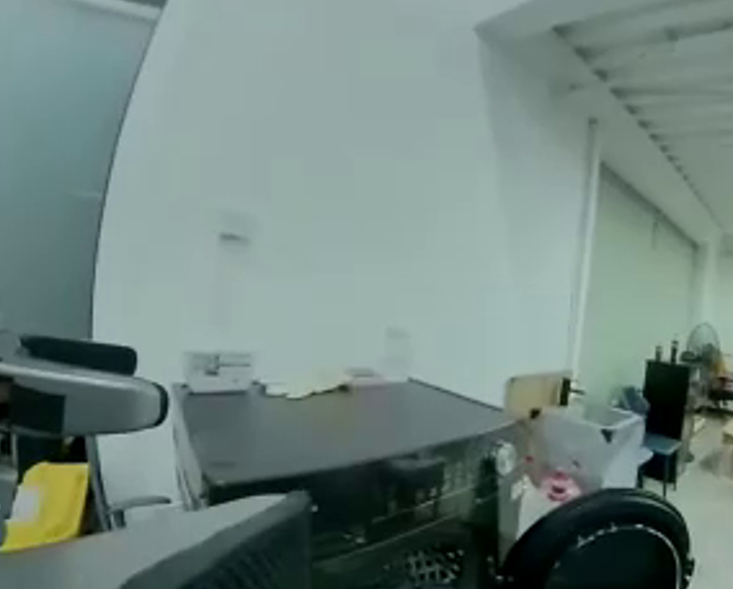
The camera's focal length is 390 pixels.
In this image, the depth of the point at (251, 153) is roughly 125.9 centimetres.
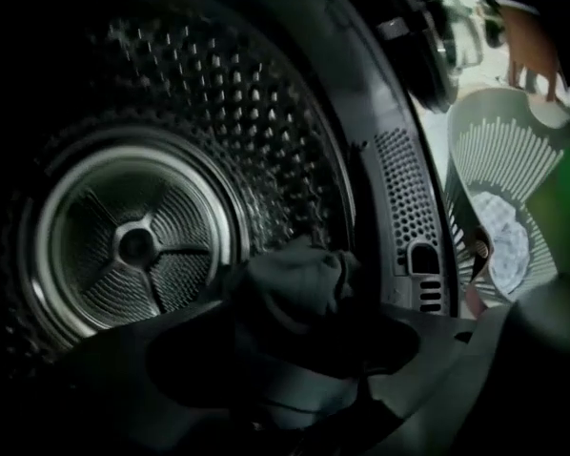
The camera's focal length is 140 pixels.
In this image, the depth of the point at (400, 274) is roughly 8.1 centimetres.
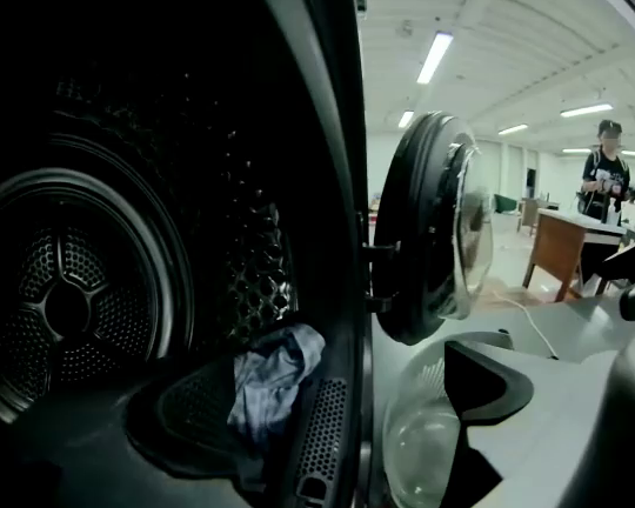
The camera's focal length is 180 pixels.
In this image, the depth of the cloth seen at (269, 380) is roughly 20.2 centimetres.
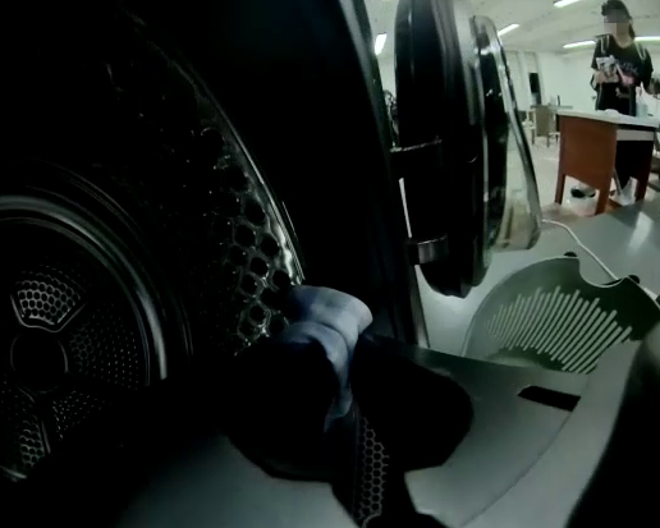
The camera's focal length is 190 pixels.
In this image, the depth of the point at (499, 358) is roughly 33.8 centimetres.
